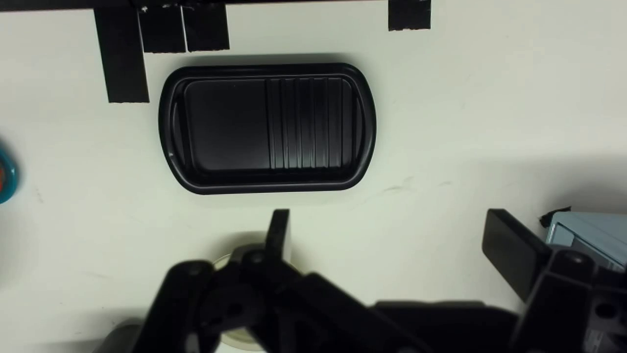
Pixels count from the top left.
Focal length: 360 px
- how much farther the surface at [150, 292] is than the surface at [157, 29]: 111 millimeters
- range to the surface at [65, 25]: 408 millimeters
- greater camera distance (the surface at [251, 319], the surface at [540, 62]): The surface at [540, 62]
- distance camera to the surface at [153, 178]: 469 millimeters
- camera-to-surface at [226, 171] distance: 461 millimeters
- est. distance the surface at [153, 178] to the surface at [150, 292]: 177 millimeters
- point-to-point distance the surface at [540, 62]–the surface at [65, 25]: 553 millimeters
